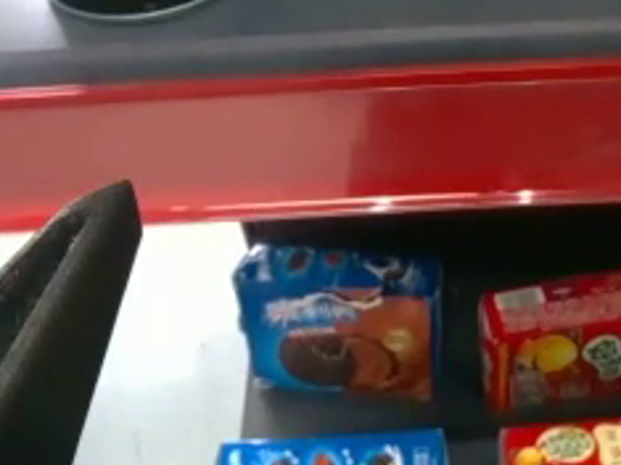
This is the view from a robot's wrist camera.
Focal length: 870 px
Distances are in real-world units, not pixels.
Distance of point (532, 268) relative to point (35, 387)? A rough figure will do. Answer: approximately 23 in
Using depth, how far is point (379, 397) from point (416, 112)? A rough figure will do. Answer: approximately 17 in
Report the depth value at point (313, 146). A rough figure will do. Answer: approximately 10 in
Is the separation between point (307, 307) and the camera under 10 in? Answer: no
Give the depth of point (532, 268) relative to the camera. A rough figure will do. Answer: approximately 25 in
